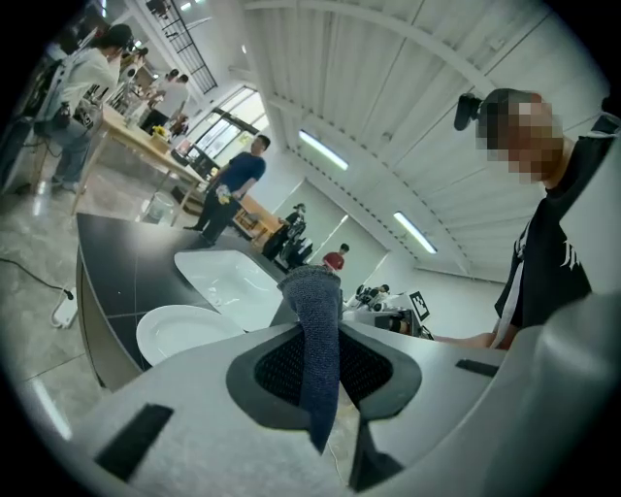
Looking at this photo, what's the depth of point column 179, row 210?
About 58.0in from the camera.
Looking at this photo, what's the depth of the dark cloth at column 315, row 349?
About 3.3in from the camera.
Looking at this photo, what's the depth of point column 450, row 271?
About 114.0in from the camera.
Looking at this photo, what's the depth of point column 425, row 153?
About 60.7in from the camera.
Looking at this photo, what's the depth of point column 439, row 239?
About 106.8in from the camera.
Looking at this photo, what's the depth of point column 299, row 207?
About 128.8in from the camera.
